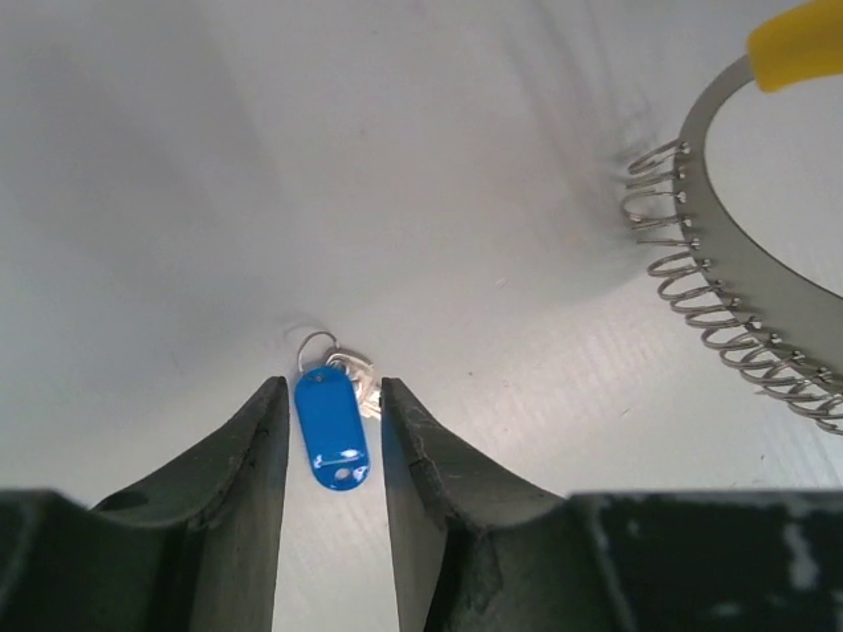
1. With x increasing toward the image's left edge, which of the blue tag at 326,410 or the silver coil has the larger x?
the blue tag
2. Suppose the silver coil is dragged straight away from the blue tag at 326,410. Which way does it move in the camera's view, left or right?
right
